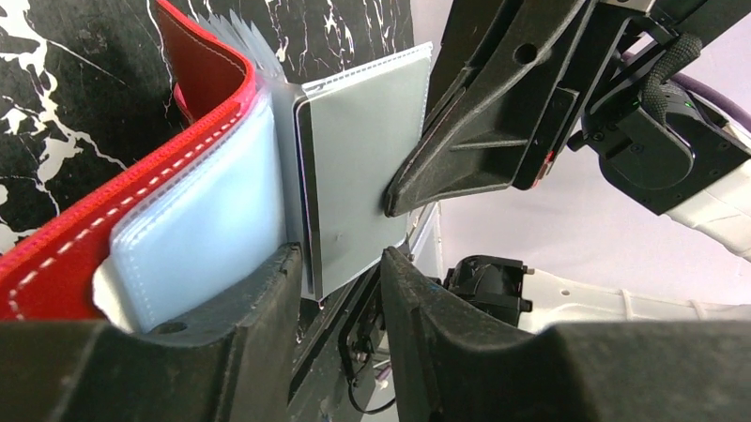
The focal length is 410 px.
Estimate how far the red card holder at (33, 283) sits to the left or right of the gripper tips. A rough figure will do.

Roughly 5 cm left for the red card holder at (33, 283).

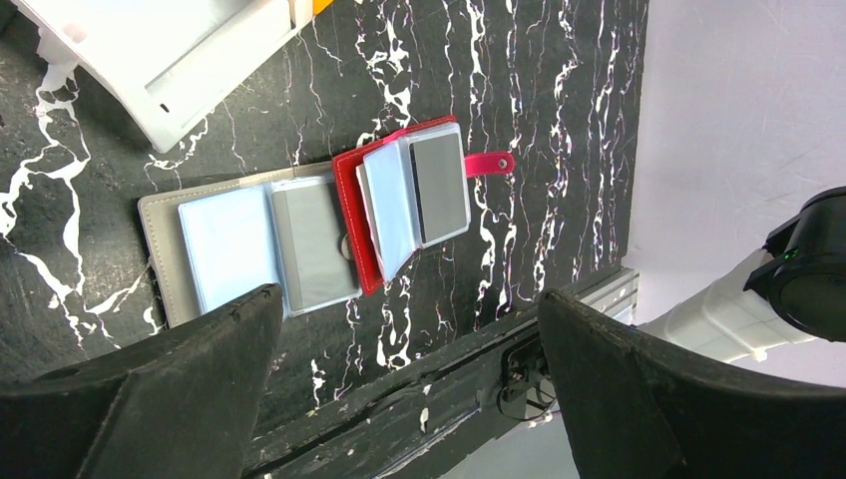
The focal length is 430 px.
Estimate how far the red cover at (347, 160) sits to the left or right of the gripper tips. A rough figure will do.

Roughly 4 cm left for the red cover at (347, 160).

